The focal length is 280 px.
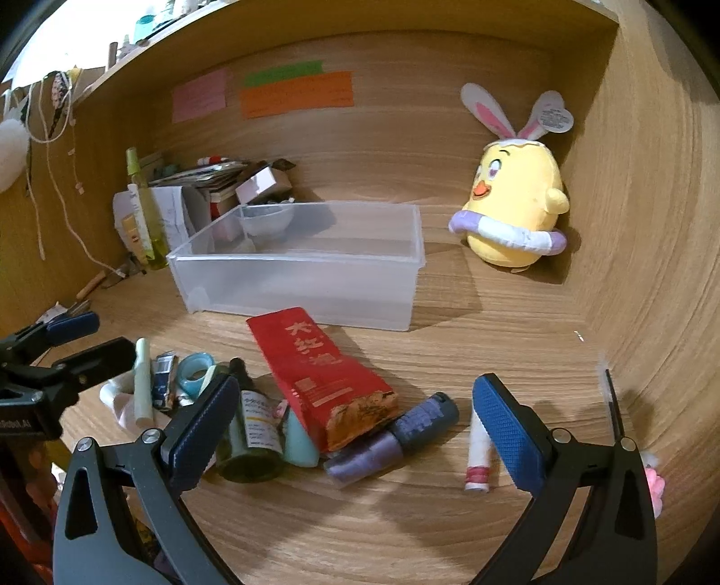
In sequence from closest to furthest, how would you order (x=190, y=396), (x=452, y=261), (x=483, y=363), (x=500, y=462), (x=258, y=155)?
(x=500, y=462)
(x=190, y=396)
(x=483, y=363)
(x=452, y=261)
(x=258, y=155)

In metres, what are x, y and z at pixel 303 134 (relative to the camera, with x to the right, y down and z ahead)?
(-0.087, -0.278, 0.409)

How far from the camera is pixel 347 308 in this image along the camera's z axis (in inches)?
9.93

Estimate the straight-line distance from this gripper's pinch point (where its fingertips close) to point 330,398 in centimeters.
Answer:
3.4

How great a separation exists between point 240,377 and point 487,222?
11.32 inches

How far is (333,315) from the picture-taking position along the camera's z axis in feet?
0.86

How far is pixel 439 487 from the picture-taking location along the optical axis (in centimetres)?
13.6

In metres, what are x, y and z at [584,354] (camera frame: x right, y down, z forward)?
(0.233, 0.057, 0.206)

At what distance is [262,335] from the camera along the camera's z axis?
206 millimetres

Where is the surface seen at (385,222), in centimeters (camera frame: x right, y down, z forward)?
(4.0, -9.9, 35.4)

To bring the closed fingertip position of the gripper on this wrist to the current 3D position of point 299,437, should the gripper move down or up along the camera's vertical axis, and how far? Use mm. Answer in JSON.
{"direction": "down", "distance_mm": 49}

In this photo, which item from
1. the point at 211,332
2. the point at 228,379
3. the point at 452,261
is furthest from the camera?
the point at 452,261

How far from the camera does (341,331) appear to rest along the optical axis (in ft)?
0.86

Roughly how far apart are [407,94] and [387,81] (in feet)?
0.13

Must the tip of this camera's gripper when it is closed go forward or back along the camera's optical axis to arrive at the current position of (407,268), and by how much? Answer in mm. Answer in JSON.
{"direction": "forward", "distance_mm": 85}

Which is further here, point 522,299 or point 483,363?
point 522,299

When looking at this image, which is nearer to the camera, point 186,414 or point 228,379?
point 186,414

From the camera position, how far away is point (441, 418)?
0.500 feet

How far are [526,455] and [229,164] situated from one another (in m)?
0.48

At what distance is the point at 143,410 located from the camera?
15.0cm

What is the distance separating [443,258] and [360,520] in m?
0.33

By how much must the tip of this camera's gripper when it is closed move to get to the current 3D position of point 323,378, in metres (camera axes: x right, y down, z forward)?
(-0.021, 0.014, 0.041)

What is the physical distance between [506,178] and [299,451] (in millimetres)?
338

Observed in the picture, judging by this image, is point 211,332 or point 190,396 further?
point 211,332

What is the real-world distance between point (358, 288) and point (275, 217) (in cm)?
20.9

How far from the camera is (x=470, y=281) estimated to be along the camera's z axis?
324 mm

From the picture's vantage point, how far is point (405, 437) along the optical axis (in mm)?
146
